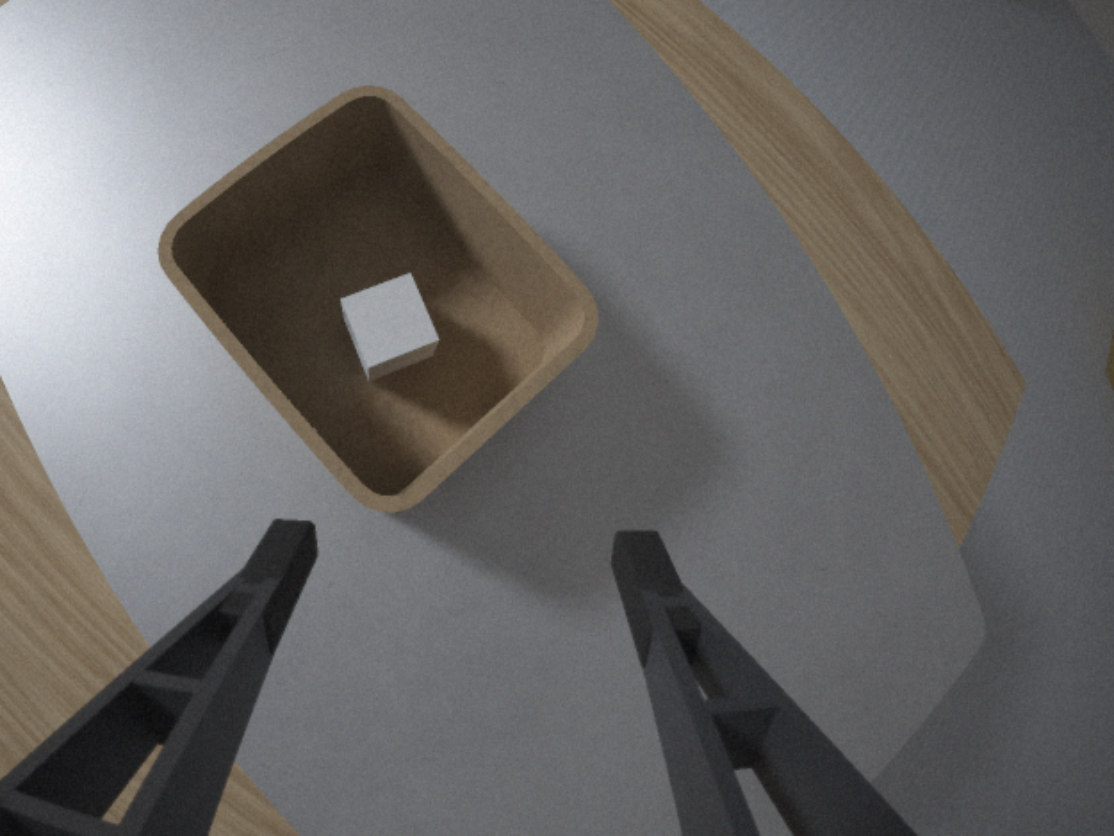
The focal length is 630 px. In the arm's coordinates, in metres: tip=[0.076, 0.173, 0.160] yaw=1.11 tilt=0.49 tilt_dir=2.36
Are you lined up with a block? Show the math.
Block: at (389, 327)
Spot straight below the gripper: (419, 519)
Gap right in the image ≈ -0.016 m
Gap up in the image ≈ 0.071 m
Image right, in the arm's axes = (cos(yaw), sin(yaw)) = (cos(1.11), sin(1.11)) = (0.445, 0.896)
Image up, in the arm's axes = (-sin(yaw), cos(yaw)) = (-0.896, 0.445)
Move = gap right × image right + gap up × image up = -0.016 × (0.445, 0.896) + 0.071 × (-0.896, 0.445) = (-0.071, 0.017) m
New position = tip + move = (0.076, 0.173) + (-0.071, 0.017) = (0.005, 0.190) m
Distance to move = √((-0.071)² + 0.017²) = 0.073 m
Lined up (within 0.02 m)? 0.073 ≥ 0.02, so no
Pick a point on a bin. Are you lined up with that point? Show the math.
Bin: at (353, 234)
Spot straight below the gripper: (419, 519)
Gap right in the image ≈ -0.035 m
Gap up in the image ≈ 0.120 m
Image right, in the arm's axes = (cos(yaw), sin(yaw)) = (cos(1.11), sin(1.11)) = (0.445, 0.896)
Image up, in the arm's axes = (-sin(yaw), cos(yaw)) = (-0.896, 0.445)
Move = gap right × image right + gap up × image up = -0.035 × (0.445, 0.896) + 0.120 × (-0.896, 0.445) = (-0.123, 0.022) m
New position = tip + move = (0.076, 0.173) + (-0.123, 0.022) = (-0.047, 0.195) m
Distance to move = √((-0.123)² + 0.022²) = 0.125 m
Lined up (within 0.02 m)? 0.125 ≥ 0.02, so no
